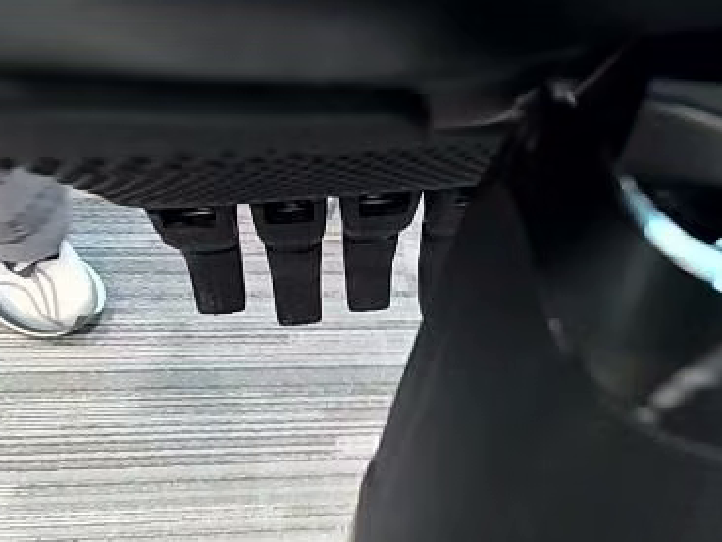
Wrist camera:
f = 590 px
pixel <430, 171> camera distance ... 0.083 m.
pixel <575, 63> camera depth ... 0.058 m.
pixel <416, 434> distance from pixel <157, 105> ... 0.051 m.
